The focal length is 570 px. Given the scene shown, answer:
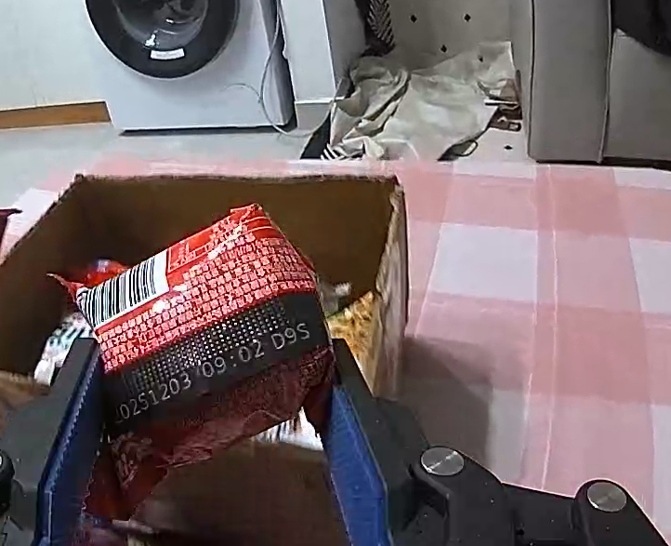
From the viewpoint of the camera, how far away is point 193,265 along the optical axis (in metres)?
0.12

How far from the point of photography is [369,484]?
8.2 cm

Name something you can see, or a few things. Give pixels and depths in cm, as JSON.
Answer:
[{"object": "red barcode packet", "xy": [211, 316], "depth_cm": 10.7}]

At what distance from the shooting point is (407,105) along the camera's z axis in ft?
6.30

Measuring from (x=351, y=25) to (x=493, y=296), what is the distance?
181.2 cm

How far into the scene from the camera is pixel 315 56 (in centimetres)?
178.5

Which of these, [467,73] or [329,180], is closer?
[329,180]

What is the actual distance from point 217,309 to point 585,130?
5.061 ft

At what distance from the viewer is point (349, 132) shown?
1.82 metres

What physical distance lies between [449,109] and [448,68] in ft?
1.04

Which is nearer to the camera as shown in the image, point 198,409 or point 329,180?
point 198,409

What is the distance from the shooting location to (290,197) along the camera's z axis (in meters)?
0.34

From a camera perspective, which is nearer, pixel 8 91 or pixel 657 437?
pixel 657 437

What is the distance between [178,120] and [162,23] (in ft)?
1.20

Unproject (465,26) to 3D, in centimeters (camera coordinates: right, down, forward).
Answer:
(56.0, -96.1, 211.8)

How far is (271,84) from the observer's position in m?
1.81

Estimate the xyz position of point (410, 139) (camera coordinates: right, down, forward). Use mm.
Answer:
(245, -413, 1765)

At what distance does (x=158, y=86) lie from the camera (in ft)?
6.17
